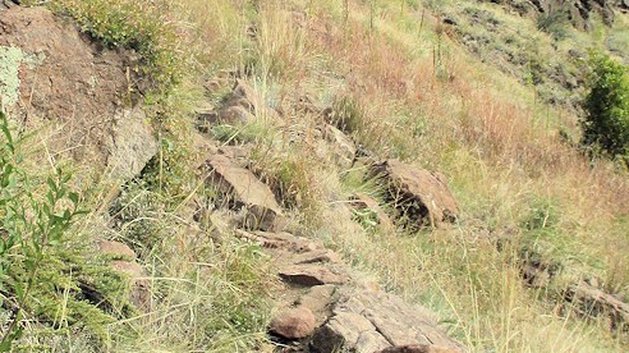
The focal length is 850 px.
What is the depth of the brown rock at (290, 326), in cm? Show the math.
Edges: (268, 324), (318, 324)
True size ≈ 23.4 cm
Size in the image = 318 − 268 = 50 px
Distance from the camera = focal length × true size / size in the image = 850 × 23.4 / 50 = 397.8 cm
